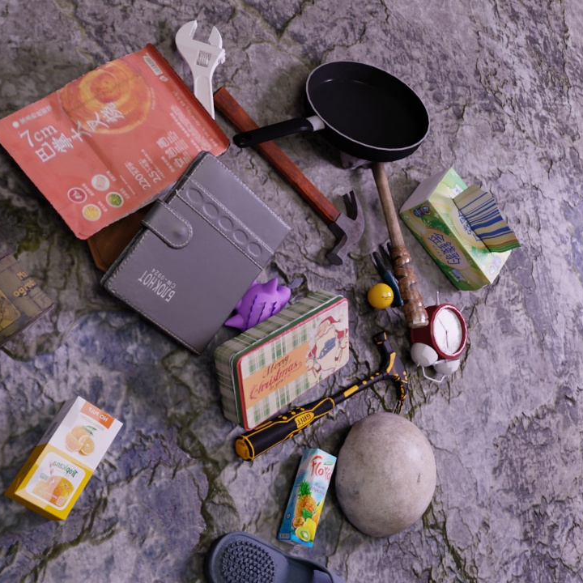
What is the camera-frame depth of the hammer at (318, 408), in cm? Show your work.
Edges: (247, 461), (396, 351)
Physical size parallel to the image plane ≈ 26.0 cm
Apparent size = √((396 - 247)² + (461 - 351)²) = 185 px
Focal length ≈ 740 px
Depth = focal length · physical size / apparent size = 740 · 26.0 / 185 = 104.0 cm
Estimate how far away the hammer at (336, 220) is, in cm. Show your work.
Edges: (222, 87), (346, 256)
Physical size parallel to the image plane ≈ 31.0 cm
Apparent size = √((346 - 222)² + (256 - 87)²) = 210 px
Depth = focal length · physical size / apparent size = 740 · 31.0 / 210 = 109.2 cm
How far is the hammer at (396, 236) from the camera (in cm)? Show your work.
Edges: (373, 162), (419, 327)
Physical size parallel to the image plane ≈ 27.3 cm
Apparent size = √((419 - 373)² + (327 - 162)²) = 171 px
Depth = focal length · physical size / apparent size = 740 · 27.3 / 171 = 118.1 cm
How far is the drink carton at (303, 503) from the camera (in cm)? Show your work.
Edges: (320, 449), (294, 542)
Physical size parallel to the image plane ≈ 12.9 cm
Apparent size = √((320 - 294)² + (542 - 449)²) = 97 px
Depth = focal length · physical size / apparent size = 740 · 12.9 / 97 = 98.4 cm
